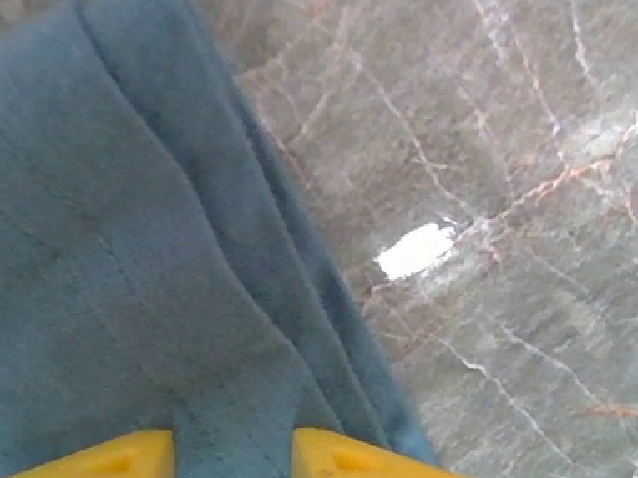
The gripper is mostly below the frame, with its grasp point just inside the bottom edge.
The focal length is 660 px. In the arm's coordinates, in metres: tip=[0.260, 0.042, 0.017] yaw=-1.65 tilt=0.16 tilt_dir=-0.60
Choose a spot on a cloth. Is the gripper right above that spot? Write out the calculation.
Cloth: at (52, 253)
Going straight down, the gripper lands at: (234, 459)
Offset right in the image: about -0.022 m
Offset up in the image: about 0.034 m
Image right, in the arm's axes = (cos(yaw), sin(yaw)) = (cos(-1.65), sin(-1.65)) = (-0.079, -0.997)
Image up, in the arm's axes = (-sin(yaw), cos(yaw)) = (0.997, -0.079)
Move = offset right * image right + offset up * image up = -0.022 * (-0.079, -0.997) + 0.034 * (0.997, -0.079) = (0.036, 0.019) m
Goal = tip + move = (0.260, 0.042) + (0.036, 0.019) = (0.296, 0.061) m
Distance to move = sqrt(0.036^2 + 0.019^2) = 0.041 m
Lined up (within 0.02 m)? 0.041 >= 0.02, so no
